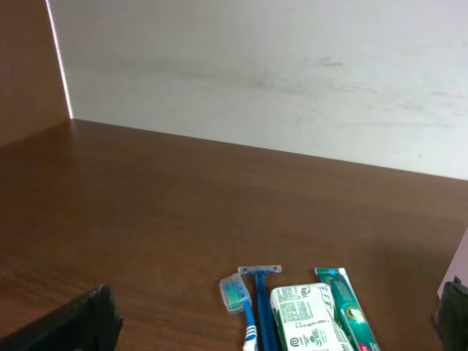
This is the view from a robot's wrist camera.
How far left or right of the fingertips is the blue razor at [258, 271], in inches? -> 0.9 left
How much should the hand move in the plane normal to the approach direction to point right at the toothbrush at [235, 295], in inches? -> 1.6 left, 6.3 down
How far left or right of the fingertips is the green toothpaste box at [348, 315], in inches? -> 2.5 right
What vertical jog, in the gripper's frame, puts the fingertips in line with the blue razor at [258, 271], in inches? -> 6.4 down
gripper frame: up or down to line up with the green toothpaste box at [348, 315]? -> down
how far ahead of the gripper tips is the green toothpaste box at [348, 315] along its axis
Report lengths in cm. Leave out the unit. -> 14.3
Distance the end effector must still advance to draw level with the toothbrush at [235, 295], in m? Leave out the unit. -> 0.164
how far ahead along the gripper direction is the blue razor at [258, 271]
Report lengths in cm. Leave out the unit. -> 20.1
